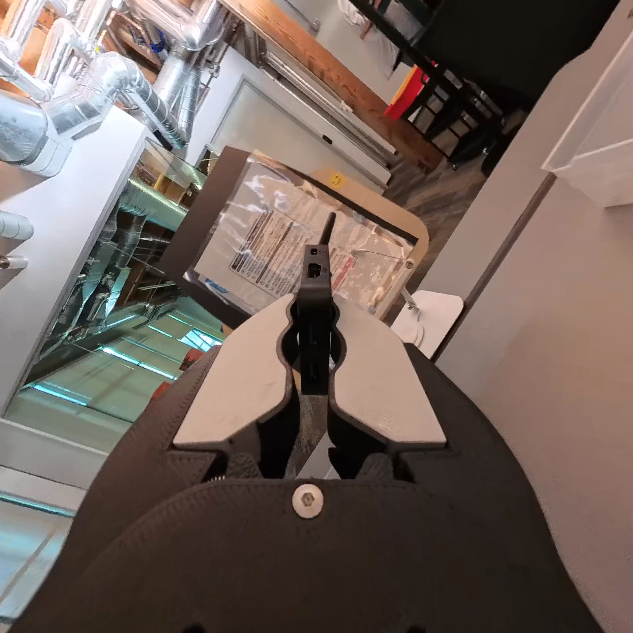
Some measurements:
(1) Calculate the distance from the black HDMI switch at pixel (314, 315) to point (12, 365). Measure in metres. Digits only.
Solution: 3.561
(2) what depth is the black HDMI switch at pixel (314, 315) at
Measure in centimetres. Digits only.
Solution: 10.5
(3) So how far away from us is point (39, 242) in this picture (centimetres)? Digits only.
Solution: 223.6
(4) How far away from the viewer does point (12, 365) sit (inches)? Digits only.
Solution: 93.3
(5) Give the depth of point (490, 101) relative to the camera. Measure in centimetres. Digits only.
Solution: 209.5
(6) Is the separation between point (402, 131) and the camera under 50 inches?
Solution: No.
